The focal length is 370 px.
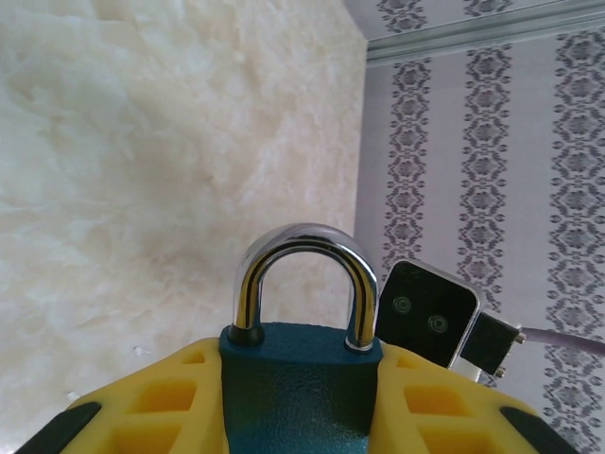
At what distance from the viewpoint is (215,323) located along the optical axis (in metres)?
0.352

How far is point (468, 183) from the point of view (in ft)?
2.137

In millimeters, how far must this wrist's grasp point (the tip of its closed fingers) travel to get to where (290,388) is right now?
19

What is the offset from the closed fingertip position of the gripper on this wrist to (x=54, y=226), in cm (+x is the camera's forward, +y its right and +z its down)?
(12.7, -14.6, -3.6)

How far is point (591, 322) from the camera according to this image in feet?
1.805

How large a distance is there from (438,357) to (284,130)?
340 mm

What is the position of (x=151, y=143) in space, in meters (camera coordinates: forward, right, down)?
(0.280, -0.109, -0.066)

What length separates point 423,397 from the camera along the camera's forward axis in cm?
6.9

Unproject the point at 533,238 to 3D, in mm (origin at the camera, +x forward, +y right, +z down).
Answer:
(595, 383, 14)

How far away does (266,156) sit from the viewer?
0.415 meters

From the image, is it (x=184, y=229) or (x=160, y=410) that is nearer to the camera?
(x=160, y=410)

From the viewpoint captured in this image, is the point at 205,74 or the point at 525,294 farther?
the point at 525,294

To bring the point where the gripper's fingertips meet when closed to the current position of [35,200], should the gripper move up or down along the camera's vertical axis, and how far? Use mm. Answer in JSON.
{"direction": "up", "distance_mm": 51}

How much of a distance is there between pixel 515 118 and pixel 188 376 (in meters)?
0.711

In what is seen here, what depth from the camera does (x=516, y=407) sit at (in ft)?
0.209

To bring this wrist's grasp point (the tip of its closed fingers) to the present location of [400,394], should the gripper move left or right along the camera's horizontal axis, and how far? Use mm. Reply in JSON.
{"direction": "right", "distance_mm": 19}

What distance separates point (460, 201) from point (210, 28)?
1.664ft

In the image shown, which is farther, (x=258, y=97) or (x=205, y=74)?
(x=258, y=97)

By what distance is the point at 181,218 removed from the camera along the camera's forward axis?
309 mm

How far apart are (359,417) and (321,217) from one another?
0.492 metres

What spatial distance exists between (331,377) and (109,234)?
0.223 m

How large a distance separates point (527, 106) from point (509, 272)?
28.0 centimetres

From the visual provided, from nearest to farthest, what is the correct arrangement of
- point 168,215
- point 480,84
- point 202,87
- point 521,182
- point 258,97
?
point 168,215, point 202,87, point 258,97, point 521,182, point 480,84

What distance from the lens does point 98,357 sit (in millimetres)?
249

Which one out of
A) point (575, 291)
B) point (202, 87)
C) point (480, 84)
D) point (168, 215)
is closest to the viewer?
point (168, 215)

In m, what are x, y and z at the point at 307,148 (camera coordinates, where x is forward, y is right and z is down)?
(0.504, 0.015, -0.111)

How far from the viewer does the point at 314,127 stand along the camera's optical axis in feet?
1.703
